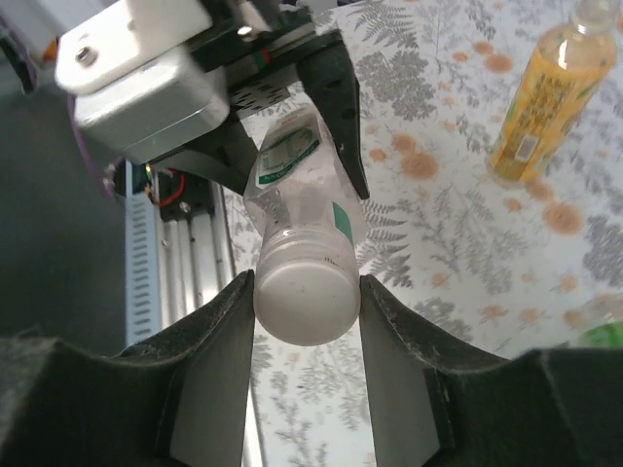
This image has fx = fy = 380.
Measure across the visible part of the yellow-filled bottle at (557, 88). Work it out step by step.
Real span: about 6.0 cm
Opposite edges: (527, 69), (583, 106)
Span in pixels = sqrt((583 - 527)^2 + (106 - 69)^2) = 67 px
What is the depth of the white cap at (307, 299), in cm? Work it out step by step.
Real span: about 4.0 cm
Opposite edges: (307, 238), (307, 344)
Span in pixels = 344 - 238 = 106 px
Distance = focal length * real span / span in pixels = 380 * 4.0 / 106 = 14.3 cm
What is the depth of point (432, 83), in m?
0.554
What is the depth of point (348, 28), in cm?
63.5
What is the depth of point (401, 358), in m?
0.080
